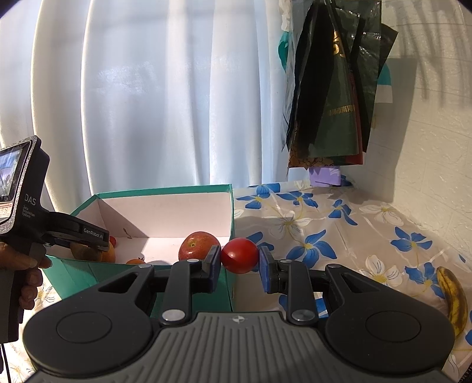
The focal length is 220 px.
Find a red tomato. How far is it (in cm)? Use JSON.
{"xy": [239, 255], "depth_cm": 12.6}
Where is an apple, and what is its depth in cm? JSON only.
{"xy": [199, 241], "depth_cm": 31.9}
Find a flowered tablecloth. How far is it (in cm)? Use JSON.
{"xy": [339, 235], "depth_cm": 38.1}
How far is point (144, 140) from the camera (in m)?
0.51
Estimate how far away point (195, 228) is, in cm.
40.8
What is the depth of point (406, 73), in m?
0.32
